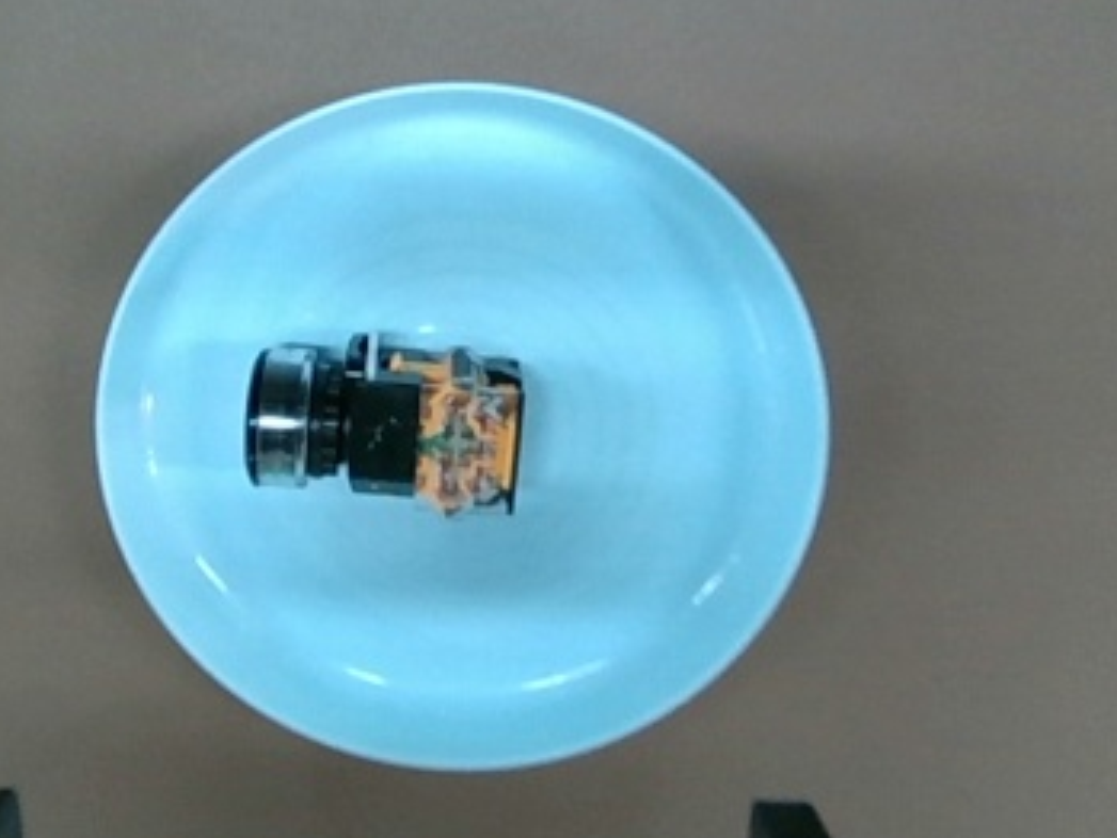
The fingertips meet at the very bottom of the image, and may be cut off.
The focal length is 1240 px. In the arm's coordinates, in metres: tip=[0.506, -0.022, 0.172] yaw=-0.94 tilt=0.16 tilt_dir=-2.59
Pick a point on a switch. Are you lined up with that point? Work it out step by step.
Switch: pixel (382, 423)
Where the gripper would land: (435, 462)
Gap right in the picture ≈ -0.012 m
Gap up in the picture ≈ 0.010 m
Picture right, in the arm's axes = (cos(yaw), sin(yaw)) = (cos(-0.94), sin(-0.94)) = (0.590, -0.808)
Picture up, in the arm's axes = (-sin(yaw), cos(yaw)) = (0.808, 0.590)
Move = gap right × picture right + gap up × picture up = -0.012 × (0.590, -0.808) + 0.010 × (0.808, 0.590) = (0.001, 0.016) m
Target = tip + move = (0.506, -0.022) + (0.001, 0.016) = (0.507, -0.006) m
Distance to move = √(0.001² + 0.016²) = 0.016 m
Lined up (within 0.02 m)? 0.016 < 0.02, so yes
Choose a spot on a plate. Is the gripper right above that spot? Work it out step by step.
Plate: pixel (664, 570)
Where the gripper would land: (435, 462)
Gap right in the picture ≈ 0.060 m
Gap up in the picture ≈ -0.039 m
Picture right, in the arm's axes = (cos(yaw), sin(yaw)) = (cos(-0.94), sin(-0.94)) = (0.590, -0.808)
Picture up, in the arm's axes = (-sin(yaw), cos(yaw)) = (0.808, 0.590)
Move = gap right × picture right + gap up × picture up = 0.060 × (0.590, -0.808) + (-0.039) × (0.808, 0.590) = (0.004, -0.071) m
Target = tip + move = (0.506, -0.022) + (0.004, -0.071) = (0.510, -0.093) m
Distance to move = √(0.004² + (-0.071)²) = 0.071 m
Lined up (within 0.02 m)? 0.071 ≥ 0.02, so no
